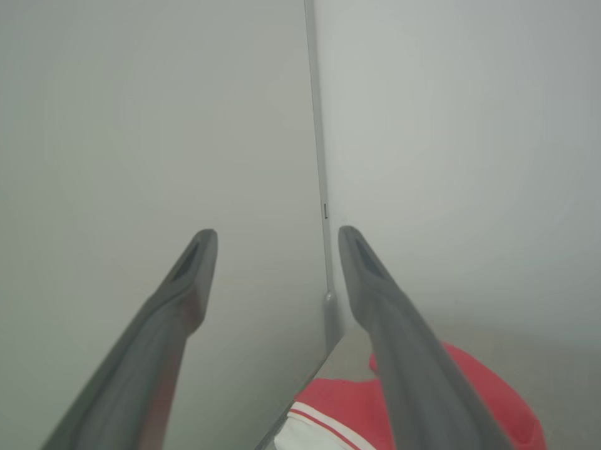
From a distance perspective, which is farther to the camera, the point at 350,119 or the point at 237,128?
the point at 350,119

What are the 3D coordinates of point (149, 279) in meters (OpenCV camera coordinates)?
(-0.191, 0.069, 0.386)

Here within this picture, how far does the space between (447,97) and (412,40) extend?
113mm

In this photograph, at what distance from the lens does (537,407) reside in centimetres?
32.1

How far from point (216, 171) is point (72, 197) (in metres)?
0.186

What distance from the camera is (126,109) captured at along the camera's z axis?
0.340 m

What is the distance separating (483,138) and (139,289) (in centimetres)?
56.1

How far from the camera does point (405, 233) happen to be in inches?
25.05

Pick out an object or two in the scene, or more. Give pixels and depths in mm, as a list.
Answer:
- thin grey strip (320, 157): 652 mm

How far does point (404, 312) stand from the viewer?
0.071m

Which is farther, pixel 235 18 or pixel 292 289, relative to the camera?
pixel 292 289

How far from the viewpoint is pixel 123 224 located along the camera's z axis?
1.156 feet

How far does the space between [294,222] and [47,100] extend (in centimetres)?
42.0

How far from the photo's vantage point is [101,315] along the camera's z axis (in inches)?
13.52

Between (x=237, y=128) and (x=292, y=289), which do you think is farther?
(x=292, y=289)

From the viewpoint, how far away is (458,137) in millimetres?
521

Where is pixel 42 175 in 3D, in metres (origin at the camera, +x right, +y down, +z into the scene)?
(-0.253, -0.049, 0.288)

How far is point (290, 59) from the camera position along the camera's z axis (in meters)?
0.542
